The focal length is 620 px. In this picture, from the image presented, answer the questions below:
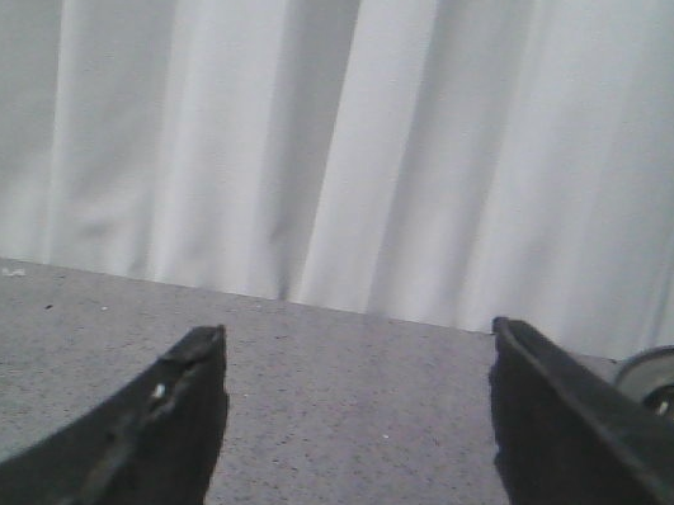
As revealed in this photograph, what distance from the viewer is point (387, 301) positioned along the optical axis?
68.5 centimetres

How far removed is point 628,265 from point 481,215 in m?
0.15

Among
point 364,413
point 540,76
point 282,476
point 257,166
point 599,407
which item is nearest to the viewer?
point 599,407

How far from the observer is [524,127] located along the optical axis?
603 millimetres

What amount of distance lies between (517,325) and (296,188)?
55.1 cm

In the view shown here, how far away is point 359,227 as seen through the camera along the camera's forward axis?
2.130ft

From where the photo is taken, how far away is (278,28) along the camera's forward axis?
592mm

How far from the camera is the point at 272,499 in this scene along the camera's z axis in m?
0.43

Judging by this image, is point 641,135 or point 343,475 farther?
point 641,135

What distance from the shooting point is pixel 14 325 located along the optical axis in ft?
1.92

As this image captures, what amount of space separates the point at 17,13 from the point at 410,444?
0.55 m

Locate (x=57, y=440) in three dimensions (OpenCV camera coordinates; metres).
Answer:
(-0.029, 0.020, 0.068)

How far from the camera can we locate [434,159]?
24.62 inches

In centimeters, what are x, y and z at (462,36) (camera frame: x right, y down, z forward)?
(12.0, -20.6, 58.5)

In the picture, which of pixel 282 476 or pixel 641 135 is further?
pixel 641 135

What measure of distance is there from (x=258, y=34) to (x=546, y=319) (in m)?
0.41

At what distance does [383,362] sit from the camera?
607 millimetres

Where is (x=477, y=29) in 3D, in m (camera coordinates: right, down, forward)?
(0.135, -0.213, 0.586)

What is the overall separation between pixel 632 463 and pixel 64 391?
505 millimetres

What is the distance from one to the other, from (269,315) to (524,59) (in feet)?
1.20

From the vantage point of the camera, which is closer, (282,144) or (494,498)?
(494,498)

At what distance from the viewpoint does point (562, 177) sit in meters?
0.60

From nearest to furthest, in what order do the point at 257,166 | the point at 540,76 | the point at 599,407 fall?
1. the point at 599,407
2. the point at 540,76
3. the point at 257,166
